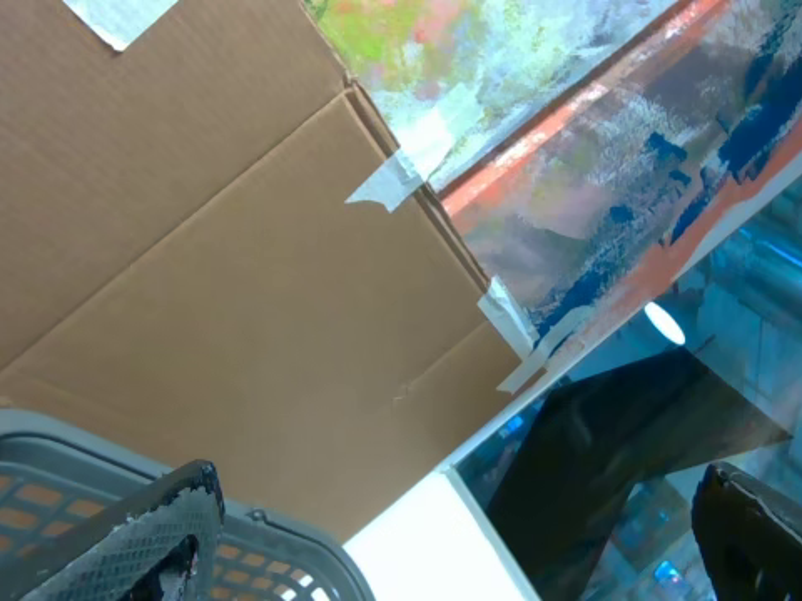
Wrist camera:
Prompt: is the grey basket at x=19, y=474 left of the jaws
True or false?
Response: True

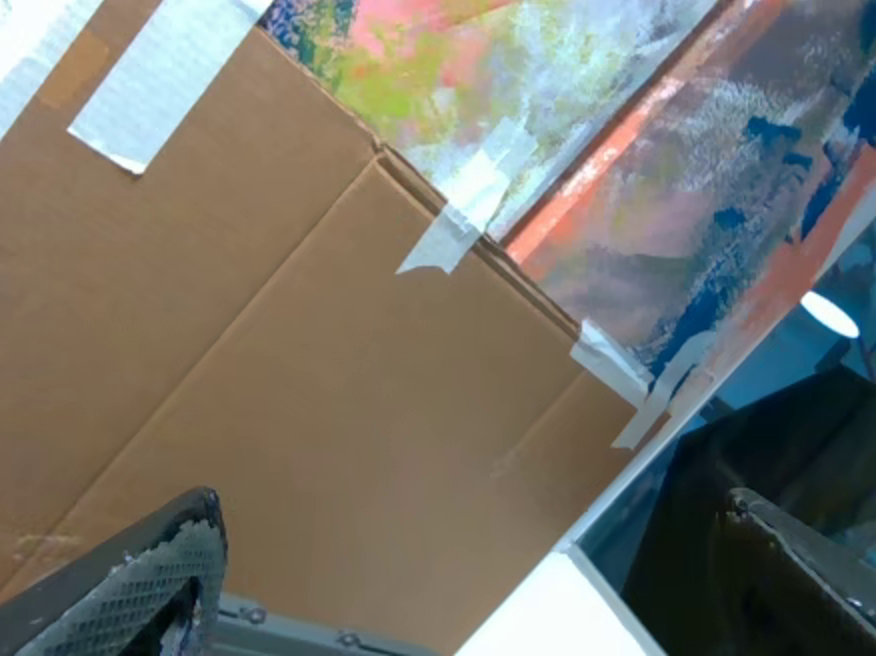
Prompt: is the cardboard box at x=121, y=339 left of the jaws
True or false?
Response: True

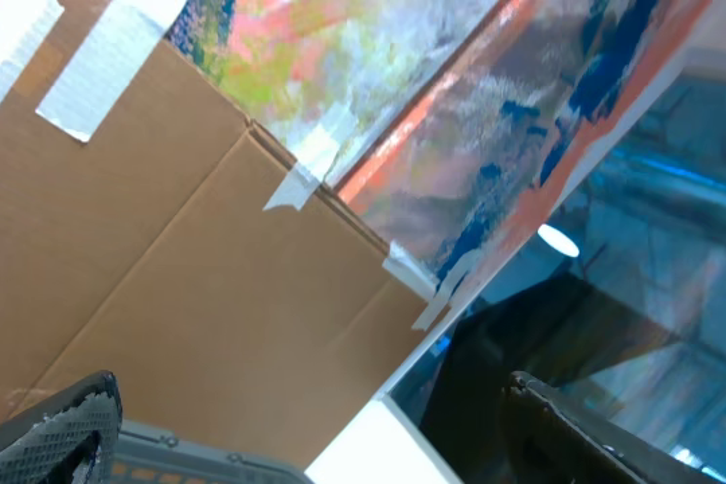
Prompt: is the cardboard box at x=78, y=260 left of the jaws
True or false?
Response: True

